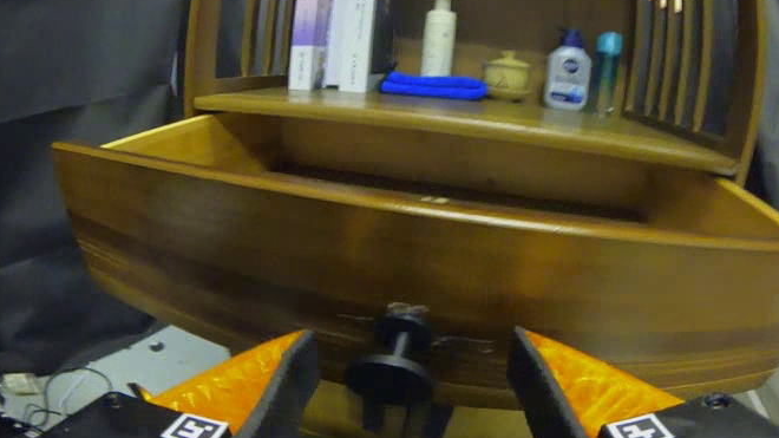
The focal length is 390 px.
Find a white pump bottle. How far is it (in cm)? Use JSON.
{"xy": [438, 28], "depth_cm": 50.5}
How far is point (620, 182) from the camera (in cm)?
42.7
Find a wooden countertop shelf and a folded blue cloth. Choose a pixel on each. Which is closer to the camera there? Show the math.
Wooden countertop shelf: pixel (471, 117), depth ≈ 32.7 cm
Folded blue cloth: pixel (432, 86), depth ≈ 47.8 cm
Compare the depths: 32.7 < 47.8
Answer: wooden countertop shelf
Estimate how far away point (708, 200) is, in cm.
27.3
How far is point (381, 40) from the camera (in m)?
0.498
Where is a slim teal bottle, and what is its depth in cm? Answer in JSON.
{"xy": [609, 70], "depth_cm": 49.6}
